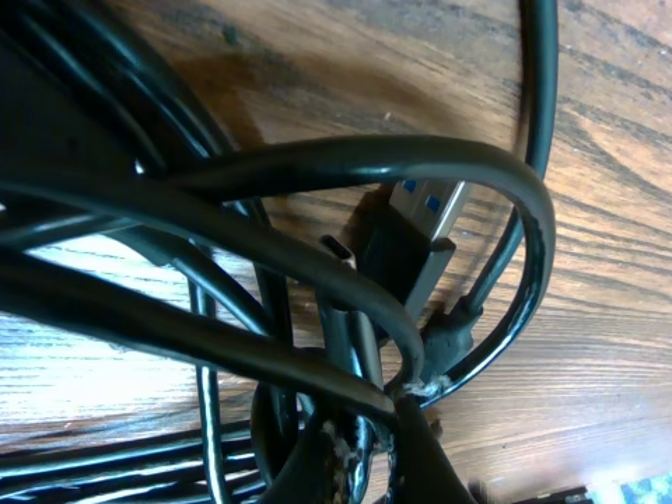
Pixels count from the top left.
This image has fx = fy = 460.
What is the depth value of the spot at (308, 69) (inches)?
2.5 inches

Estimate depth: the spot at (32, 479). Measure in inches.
5.0 inches

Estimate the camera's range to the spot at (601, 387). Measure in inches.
8.5 inches

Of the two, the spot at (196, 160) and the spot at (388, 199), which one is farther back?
The spot at (388, 199)

